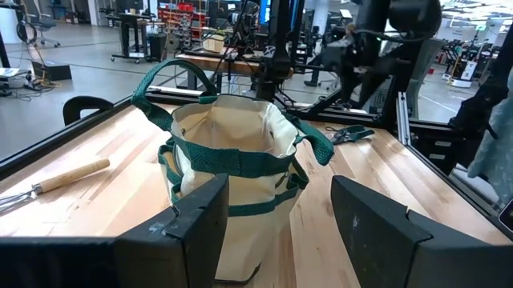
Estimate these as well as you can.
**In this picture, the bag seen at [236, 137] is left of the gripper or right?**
Left.

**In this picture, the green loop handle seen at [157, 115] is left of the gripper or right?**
Left.

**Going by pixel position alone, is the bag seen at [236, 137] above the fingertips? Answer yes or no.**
Yes.

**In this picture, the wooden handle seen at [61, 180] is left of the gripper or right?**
Left.

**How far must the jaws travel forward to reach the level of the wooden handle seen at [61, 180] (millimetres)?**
230 mm.

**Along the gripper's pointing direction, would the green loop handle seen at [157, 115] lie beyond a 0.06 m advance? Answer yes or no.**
Yes.

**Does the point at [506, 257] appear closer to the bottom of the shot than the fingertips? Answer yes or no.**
Yes.

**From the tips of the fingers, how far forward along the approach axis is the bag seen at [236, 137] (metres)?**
0.269 m.

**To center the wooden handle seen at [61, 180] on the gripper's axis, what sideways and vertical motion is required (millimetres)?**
292 mm to the left, then 115 mm down.

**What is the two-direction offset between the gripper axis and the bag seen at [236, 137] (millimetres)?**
44 mm to the left, then 63 mm down.

